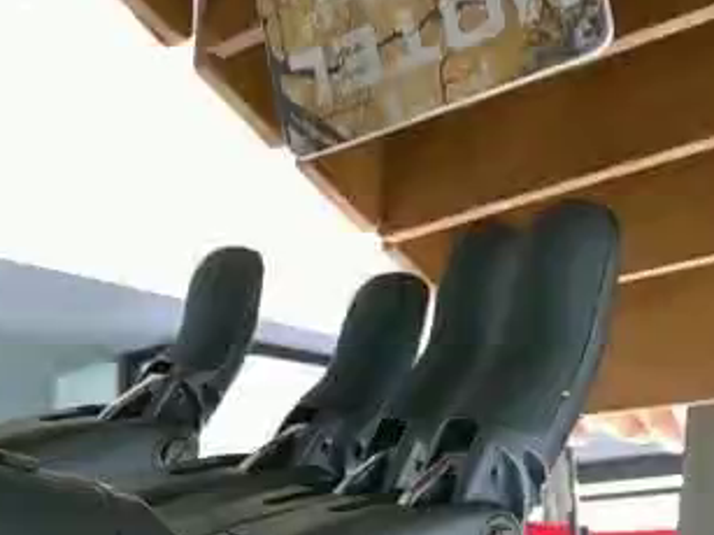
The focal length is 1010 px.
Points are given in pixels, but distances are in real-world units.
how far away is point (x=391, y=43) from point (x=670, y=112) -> 0.052m or so.
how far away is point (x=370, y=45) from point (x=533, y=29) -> 0.024m or so.
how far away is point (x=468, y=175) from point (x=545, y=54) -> 0.065m or so.
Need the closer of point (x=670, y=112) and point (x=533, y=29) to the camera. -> It looks like point (x=533, y=29) is nearer.
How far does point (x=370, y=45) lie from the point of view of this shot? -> 0.135m.
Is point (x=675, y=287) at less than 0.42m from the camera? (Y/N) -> Y.
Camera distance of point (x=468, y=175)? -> I'd estimate 0.184m.
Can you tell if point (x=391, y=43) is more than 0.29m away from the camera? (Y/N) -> N.
